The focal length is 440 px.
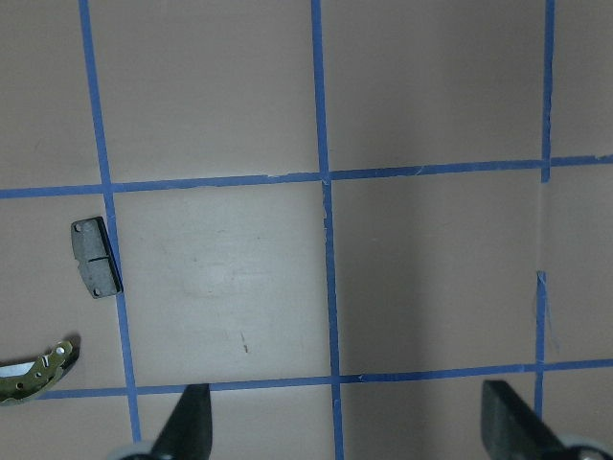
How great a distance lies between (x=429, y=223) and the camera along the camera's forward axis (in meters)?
0.497

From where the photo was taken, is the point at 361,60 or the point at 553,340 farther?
the point at 553,340

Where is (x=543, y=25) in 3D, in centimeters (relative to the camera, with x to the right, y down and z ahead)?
(24.6, -21.7, 46.4)

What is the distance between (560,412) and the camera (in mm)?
535

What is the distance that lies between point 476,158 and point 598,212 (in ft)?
0.502

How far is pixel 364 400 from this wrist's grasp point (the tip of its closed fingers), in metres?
0.400

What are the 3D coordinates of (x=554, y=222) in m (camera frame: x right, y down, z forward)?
(0.275, -0.010, 0.498)

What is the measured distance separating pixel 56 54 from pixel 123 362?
1.139 feet

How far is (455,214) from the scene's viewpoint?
1.626 ft

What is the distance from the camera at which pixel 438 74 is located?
18.56 inches

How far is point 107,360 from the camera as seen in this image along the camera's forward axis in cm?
51.9

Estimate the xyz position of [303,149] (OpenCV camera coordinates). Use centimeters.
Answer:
(-0.6, -8.9, 48.2)

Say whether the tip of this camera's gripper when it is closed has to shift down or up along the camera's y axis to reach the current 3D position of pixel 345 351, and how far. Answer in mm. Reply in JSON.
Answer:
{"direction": "down", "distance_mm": 82}

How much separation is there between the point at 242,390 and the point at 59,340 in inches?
8.65

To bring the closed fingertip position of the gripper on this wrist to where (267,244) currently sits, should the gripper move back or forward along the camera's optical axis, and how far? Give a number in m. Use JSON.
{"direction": "forward", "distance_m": 0.339}

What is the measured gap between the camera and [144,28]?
46.1 cm

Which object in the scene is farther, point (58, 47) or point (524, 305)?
point (524, 305)

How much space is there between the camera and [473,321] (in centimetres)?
51.6

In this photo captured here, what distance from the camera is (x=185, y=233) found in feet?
1.627

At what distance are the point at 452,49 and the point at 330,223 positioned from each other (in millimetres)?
224

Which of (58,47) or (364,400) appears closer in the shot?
(58,47)

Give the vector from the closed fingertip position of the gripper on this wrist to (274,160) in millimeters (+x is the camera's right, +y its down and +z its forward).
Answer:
(-50, -135, 324)

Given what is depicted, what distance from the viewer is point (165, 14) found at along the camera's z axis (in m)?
0.459

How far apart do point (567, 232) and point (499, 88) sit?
179mm

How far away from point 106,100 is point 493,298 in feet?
1.578
